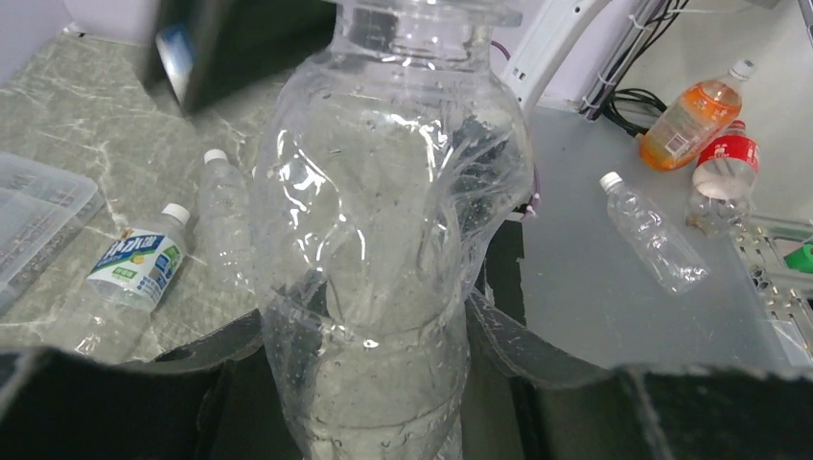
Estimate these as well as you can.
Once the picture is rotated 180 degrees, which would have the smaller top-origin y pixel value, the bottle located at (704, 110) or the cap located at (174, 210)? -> the cap
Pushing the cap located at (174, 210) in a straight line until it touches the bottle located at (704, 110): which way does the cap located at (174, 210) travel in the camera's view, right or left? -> right
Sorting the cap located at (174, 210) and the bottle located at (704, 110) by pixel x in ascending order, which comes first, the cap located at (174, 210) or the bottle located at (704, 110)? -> the cap
